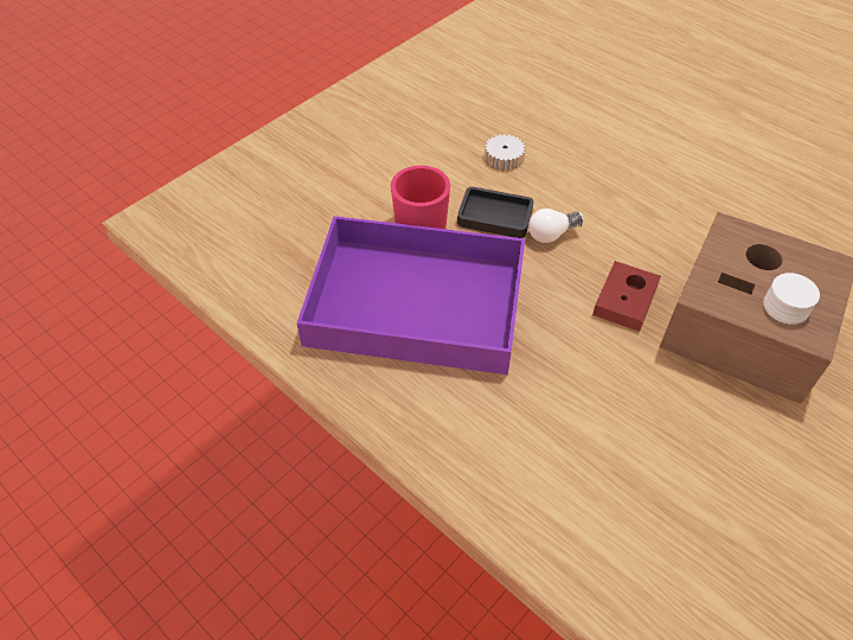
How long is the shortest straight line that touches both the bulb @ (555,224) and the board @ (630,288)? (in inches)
2 inches.
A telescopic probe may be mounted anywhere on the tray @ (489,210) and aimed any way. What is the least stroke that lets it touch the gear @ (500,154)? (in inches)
2 inches.
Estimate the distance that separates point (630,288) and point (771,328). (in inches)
5 inches.
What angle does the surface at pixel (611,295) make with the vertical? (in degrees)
90°.
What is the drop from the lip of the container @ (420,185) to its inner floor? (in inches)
2 inches.
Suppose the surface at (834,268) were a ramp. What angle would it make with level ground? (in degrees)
0°.
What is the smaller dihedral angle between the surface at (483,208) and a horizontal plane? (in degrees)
0°.
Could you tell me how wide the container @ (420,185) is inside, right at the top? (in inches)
2 inches.
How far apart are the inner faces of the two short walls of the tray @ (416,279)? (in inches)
7 inches.
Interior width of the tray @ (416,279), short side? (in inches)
5 inches.
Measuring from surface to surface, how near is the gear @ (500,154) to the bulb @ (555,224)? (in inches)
4 inches.
